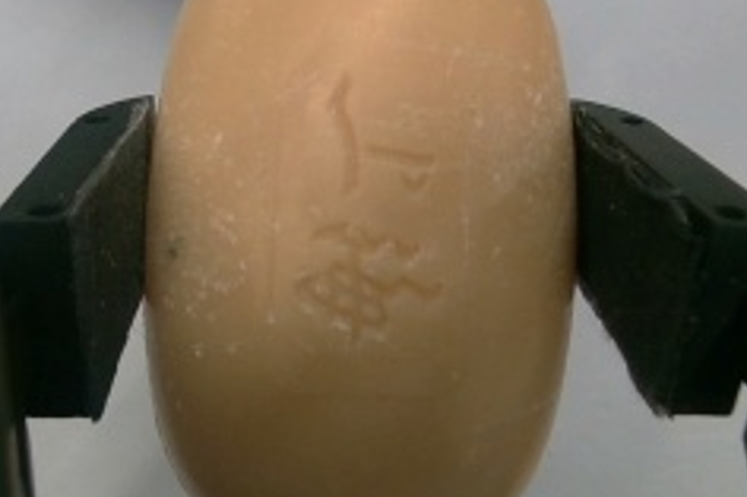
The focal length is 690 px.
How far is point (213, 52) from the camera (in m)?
0.093
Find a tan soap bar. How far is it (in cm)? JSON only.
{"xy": [362, 235], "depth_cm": 8.3}
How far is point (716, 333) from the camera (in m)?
0.076
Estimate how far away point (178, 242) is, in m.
0.090
